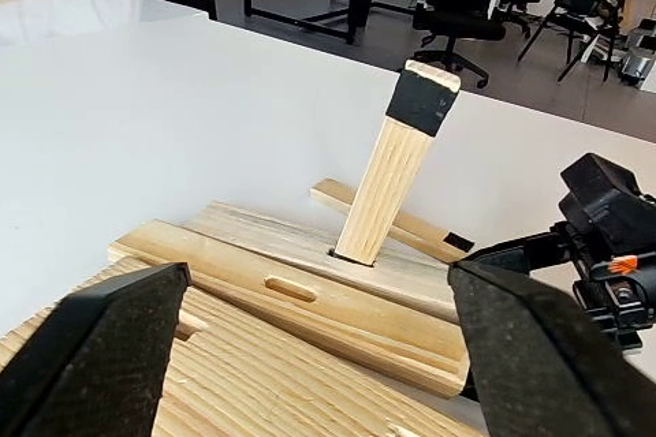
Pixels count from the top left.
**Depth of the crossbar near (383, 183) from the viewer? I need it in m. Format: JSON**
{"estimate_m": 0.24}

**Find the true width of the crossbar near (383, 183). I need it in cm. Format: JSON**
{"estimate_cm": 3}

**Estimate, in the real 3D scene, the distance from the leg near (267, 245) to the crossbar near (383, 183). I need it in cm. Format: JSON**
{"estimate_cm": 9}

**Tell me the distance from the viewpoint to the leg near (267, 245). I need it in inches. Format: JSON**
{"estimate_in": 11}

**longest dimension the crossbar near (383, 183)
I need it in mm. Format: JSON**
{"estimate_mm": 120}

